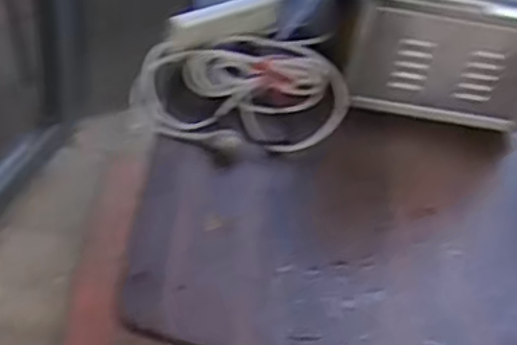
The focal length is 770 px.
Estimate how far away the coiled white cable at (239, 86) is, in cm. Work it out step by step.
Endpoints: (130, 91), (349, 96)
True size: about 33.6 cm
Size in the image = sqrt((349 - 130)^2 + (96 - 91)^2) = 219 px
Depth = focal length * true size / size in the image = 770 * 33.6 / 219 = 118.1 cm
